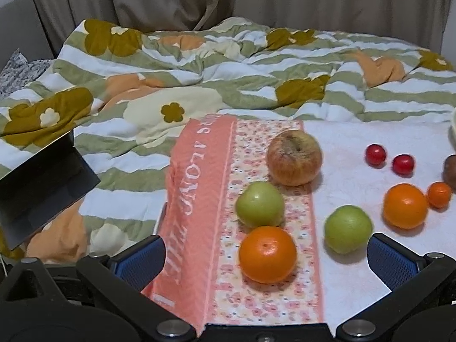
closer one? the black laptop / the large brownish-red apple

large brownish-red apple

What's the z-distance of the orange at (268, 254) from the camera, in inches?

11.3

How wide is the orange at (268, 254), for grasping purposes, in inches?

2.2

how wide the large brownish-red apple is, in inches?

2.7

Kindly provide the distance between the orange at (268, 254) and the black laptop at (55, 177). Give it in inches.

26.6

